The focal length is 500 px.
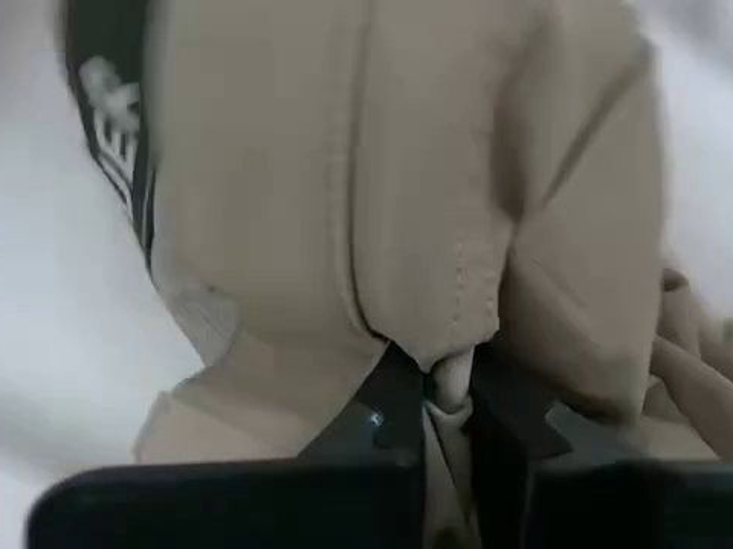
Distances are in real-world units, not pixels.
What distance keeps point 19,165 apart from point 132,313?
6.9 cm

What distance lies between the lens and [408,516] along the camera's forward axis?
3.6 centimetres

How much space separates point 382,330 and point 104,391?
0.165 m

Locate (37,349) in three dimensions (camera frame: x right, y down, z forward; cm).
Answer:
(-13.0, 3.0, 20.3)

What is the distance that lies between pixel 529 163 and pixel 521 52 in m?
0.019

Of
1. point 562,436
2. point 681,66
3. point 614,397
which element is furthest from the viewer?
point 681,66

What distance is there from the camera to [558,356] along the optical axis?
0.091 m

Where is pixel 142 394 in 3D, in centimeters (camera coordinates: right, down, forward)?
(-9.0, 4.8, 20.5)

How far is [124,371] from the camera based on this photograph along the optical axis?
204 mm

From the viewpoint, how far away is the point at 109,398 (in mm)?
205

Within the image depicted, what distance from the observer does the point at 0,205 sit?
195 millimetres

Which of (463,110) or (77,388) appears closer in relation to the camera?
(463,110)

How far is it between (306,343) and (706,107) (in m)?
0.189

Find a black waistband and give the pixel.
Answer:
(107, 113)

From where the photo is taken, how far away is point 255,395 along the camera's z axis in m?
0.103

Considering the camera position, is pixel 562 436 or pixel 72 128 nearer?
pixel 562 436

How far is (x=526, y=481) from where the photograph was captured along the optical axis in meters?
0.059

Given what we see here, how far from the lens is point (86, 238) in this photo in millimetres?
197

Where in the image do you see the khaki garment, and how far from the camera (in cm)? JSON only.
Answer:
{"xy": [434, 359], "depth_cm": 7.9}
